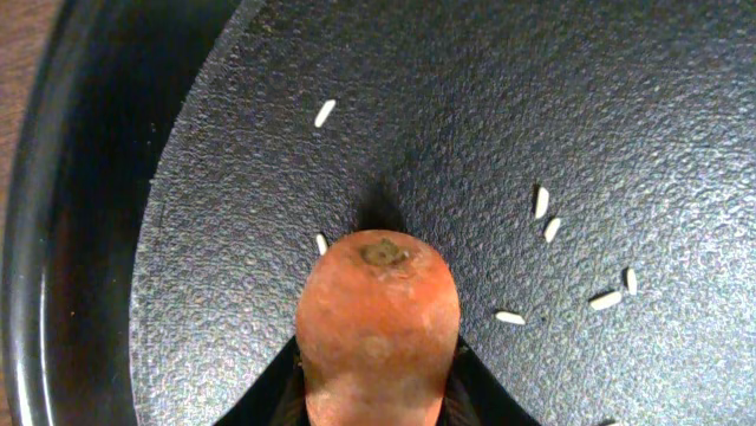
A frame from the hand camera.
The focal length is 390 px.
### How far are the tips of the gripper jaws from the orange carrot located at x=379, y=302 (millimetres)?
Looks like 29 millimetres.

